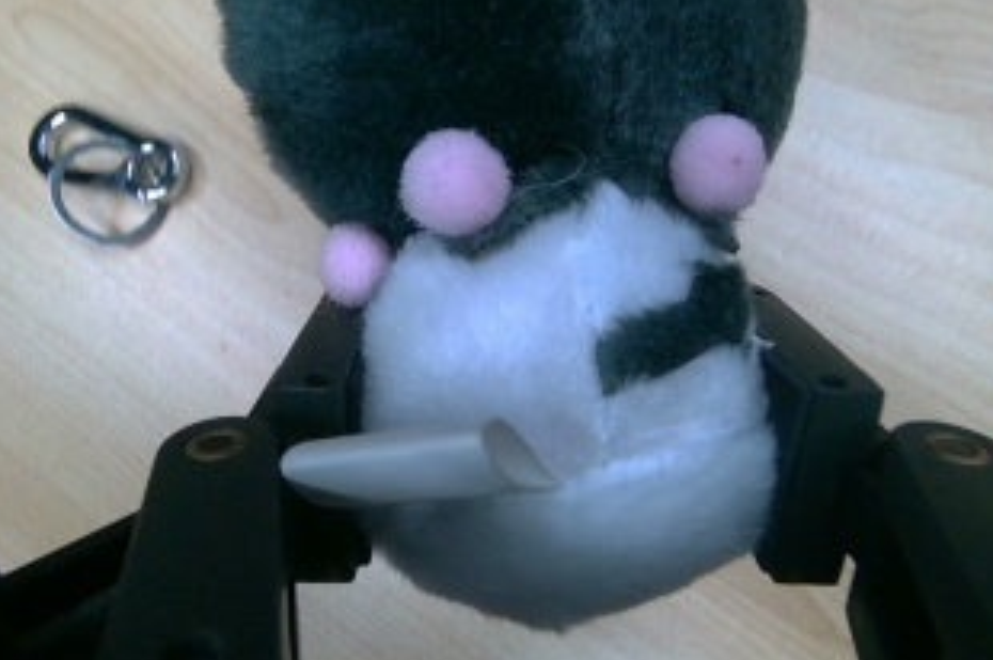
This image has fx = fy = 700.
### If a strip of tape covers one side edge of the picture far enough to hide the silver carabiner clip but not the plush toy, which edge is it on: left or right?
left

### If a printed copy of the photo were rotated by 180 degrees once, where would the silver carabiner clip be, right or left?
right

